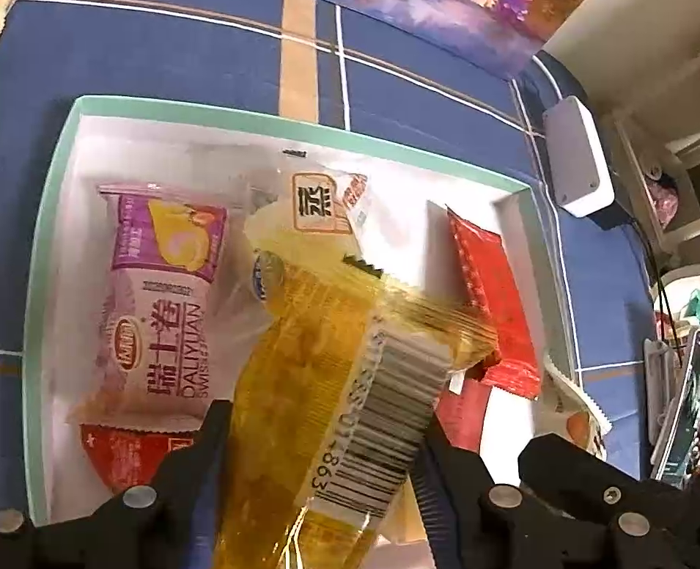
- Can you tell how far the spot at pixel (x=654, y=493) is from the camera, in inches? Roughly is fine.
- That's 3 inches.
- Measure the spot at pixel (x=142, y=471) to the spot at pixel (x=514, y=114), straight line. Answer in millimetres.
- 406 millimetres or so.
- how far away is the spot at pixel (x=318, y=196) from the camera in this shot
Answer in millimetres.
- 179 millimetres.
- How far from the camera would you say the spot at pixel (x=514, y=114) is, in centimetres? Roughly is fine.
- 38 centimetres or so.
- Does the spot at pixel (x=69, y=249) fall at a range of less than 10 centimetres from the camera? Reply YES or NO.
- NO
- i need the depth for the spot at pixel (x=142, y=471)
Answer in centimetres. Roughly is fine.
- 14 centimetres.
